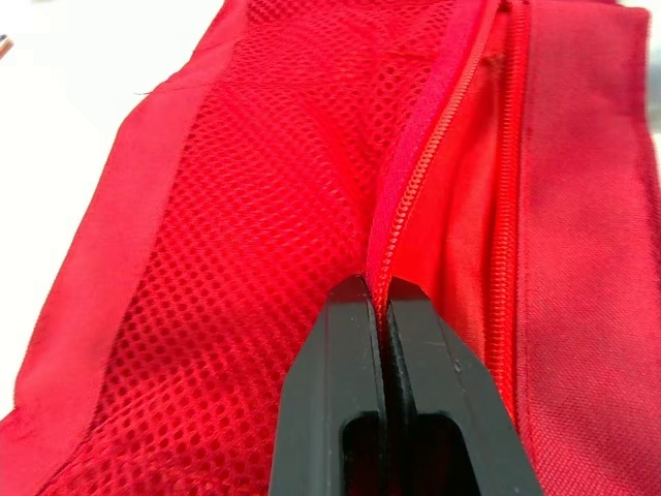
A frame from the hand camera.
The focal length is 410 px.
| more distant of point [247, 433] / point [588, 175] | Point [588, 175]. |
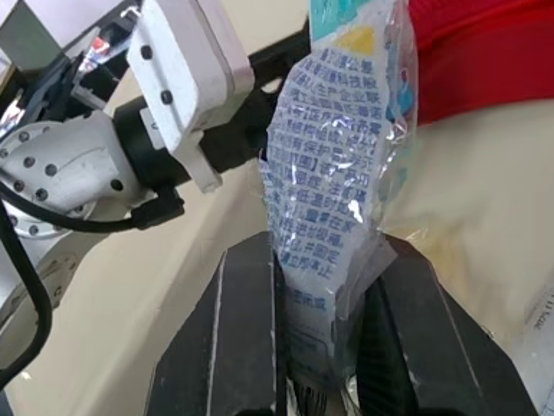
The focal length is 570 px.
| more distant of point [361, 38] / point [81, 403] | Point [81, 403]. |
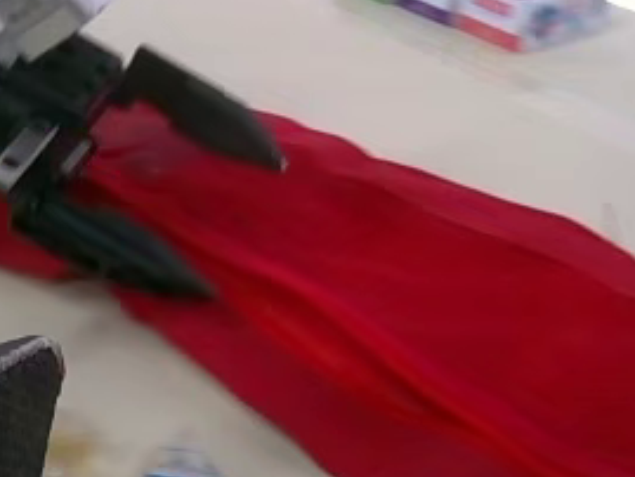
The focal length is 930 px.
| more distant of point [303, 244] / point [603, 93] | Point [603, 93]. |
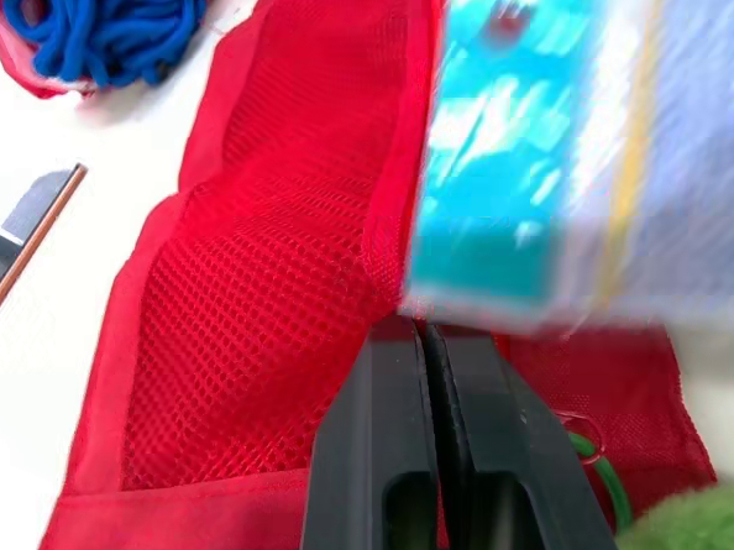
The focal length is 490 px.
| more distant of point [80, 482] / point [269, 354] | Point [80, 482]. |
